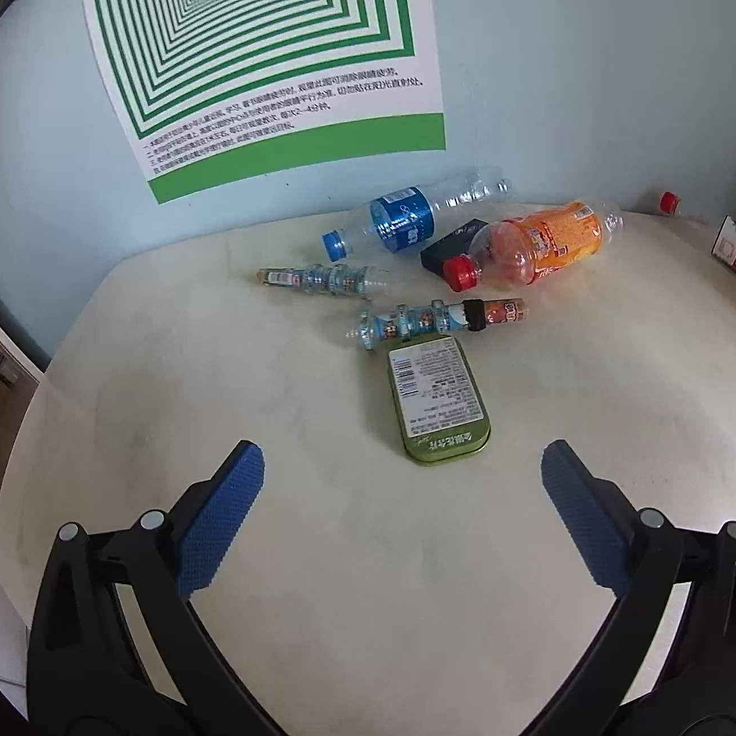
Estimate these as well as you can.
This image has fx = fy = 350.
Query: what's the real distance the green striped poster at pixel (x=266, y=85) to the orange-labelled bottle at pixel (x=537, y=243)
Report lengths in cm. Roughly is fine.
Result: 38
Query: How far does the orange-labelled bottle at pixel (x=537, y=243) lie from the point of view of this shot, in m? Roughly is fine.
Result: 0.27
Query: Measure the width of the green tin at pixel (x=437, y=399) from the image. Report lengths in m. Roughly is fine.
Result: 0.06
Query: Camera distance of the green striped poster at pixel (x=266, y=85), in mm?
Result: 315
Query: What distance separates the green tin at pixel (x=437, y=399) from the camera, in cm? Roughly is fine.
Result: 23
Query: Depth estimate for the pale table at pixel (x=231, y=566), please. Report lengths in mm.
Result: 192
